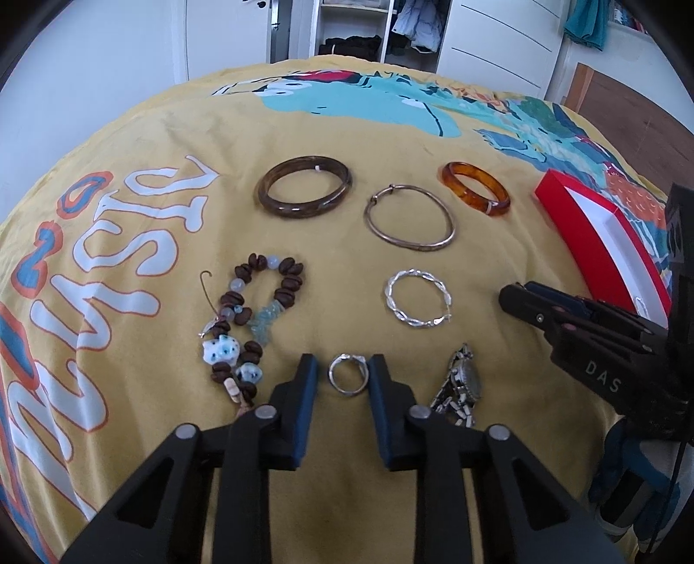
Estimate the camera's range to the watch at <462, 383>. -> 4.4 in
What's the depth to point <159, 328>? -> 4.3 in
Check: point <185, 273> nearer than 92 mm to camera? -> No
